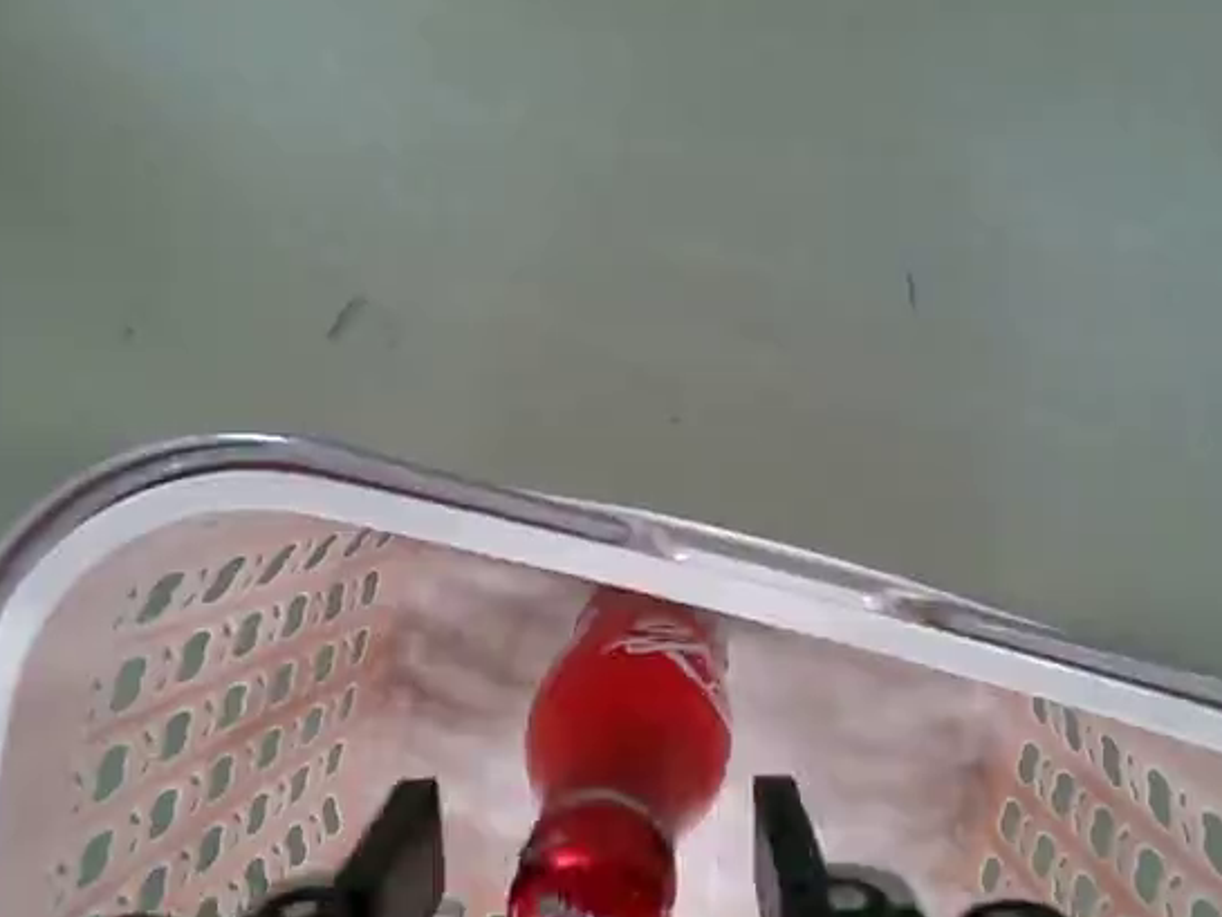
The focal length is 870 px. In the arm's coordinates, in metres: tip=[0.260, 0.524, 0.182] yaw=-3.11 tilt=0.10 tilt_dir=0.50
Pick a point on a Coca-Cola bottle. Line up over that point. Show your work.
Coca-Cola bottle: at (615, 767)
Spot straight below the gripper: (608, 788)
Error right in the picture ~ 0.000 m
Error up in the picture ~ -0.004 m
Picture right, in the arm's axes = (cos(yaw), sin(yaw)) = (cos(-3.11), sin(-3.11)) = (-1.000, -0.032)
Picture up, in the arm's axes = (-sin(yaw), cos(yaw)) = (0.032, -1.000)
Move = error right * picture right + error up * picture up = 0.000 * (-1.000, -0.032) + (-0.004) * (0.032, -1.000) = (0.000, 0.004) m
Goal = tip + move = (0.260, 0.524) + (0.000, 0.004) = (0.260, 0.528) m
Distance to move = sqrt(0.000**2 + 0.004**2) = 0.004 m
Already lined up (within 0.02 m)? 0.004 < 0.02, so yes
